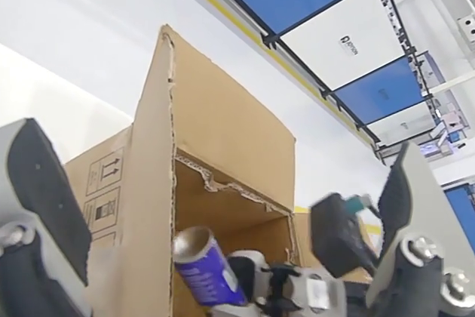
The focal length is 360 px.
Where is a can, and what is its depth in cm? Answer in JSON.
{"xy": [202, 269], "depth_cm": 31.8}
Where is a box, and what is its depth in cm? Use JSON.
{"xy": [215, 151], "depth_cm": 40.9}
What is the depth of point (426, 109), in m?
5.291
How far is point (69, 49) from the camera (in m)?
1.350
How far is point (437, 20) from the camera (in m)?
7.376
